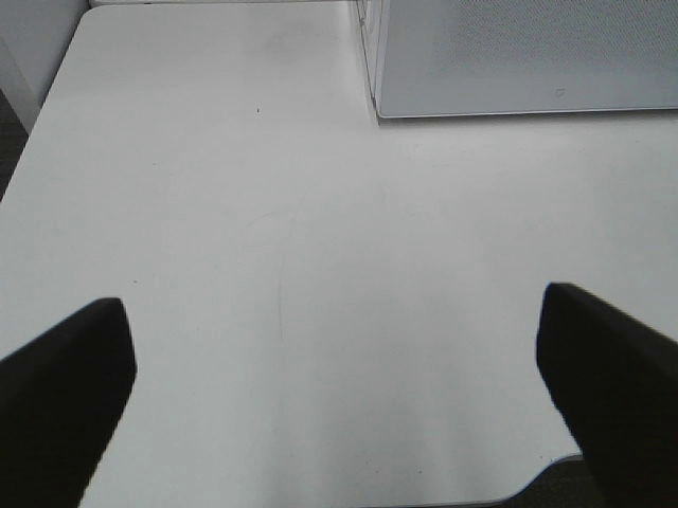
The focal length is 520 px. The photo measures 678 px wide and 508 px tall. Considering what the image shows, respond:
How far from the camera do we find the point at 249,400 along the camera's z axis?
36.8 cm

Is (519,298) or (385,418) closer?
(385,418)

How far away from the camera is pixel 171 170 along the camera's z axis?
0.51 metres

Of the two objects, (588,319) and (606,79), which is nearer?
(588,319)

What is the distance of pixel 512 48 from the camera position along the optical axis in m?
0.48

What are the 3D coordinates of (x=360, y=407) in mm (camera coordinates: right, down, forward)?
(16, 123, 365)

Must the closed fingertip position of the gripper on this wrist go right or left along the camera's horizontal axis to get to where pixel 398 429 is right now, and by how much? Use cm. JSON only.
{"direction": "right", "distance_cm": 4.2}

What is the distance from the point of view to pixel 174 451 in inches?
13.67

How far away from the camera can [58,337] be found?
97mm

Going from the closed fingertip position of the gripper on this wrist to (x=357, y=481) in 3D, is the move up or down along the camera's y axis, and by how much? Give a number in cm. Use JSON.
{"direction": "down", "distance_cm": 12.8}

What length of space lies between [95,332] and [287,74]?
0.55m

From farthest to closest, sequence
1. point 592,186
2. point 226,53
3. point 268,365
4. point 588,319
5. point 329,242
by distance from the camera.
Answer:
point 226,53, point 592,186, point 329,242, point 268,365, point 588,319

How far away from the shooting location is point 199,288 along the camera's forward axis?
42.7 centimetres

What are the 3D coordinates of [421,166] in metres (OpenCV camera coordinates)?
(0.083, -0.063, 0.515)

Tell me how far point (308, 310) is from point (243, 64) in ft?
1.14

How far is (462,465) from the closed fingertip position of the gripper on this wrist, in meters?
0.27

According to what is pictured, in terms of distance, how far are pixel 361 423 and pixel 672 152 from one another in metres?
0.42

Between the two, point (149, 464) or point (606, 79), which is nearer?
point (149, 464)

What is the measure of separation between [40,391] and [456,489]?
1.008ft

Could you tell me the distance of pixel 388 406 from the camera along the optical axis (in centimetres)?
36.6

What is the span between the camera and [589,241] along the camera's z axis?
0.46 m

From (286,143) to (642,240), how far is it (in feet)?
1.12

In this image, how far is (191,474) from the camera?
13.32 inches

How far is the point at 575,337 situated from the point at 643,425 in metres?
0.02

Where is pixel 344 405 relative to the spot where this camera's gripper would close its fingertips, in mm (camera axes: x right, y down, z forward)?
(5, 90, 245)

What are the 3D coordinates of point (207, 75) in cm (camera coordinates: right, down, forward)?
(-15.1, -18.0, 61.0)

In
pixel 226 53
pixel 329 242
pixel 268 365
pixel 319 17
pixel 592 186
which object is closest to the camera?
pixel 268 365
